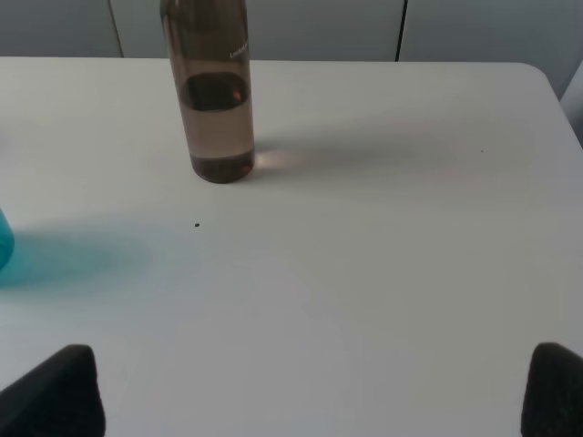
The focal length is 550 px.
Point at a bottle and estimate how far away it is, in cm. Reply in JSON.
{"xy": [205, 31], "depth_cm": 39.0}
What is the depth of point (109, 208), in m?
0.477
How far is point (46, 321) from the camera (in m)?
0.407
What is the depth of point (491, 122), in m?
0.566
